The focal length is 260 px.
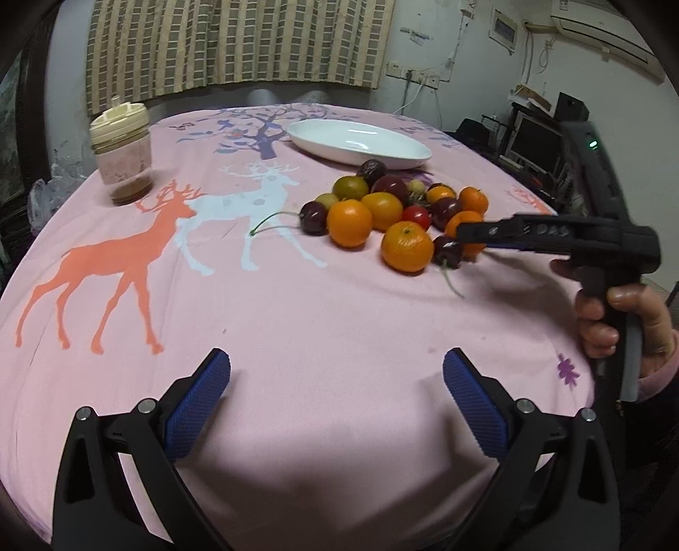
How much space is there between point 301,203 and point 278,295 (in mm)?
132

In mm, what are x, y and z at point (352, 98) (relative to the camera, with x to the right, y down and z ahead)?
(85, -916, 1099)

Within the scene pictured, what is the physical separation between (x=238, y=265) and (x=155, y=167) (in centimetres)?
29.1

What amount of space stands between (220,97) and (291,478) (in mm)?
1332

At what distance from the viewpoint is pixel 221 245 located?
20.0cm

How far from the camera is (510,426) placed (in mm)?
56

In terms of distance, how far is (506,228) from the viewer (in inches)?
6.14

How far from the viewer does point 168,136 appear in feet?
1.382

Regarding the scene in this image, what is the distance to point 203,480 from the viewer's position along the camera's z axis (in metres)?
0.079

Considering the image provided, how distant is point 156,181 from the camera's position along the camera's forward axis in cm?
27.7

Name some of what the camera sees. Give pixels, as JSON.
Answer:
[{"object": "lidded plastic cup", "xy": [123, 157]}]

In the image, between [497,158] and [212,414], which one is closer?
[212,414]

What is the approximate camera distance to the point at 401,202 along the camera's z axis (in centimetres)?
25.7

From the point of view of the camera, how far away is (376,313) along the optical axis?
0.168 metres

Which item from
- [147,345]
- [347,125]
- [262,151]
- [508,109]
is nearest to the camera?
[147,345]

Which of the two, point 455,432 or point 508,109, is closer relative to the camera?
point 455,432

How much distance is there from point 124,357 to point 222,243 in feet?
0.398

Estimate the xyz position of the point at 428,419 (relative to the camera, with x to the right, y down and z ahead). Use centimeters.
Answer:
(4.7, 7.1, 11.3)
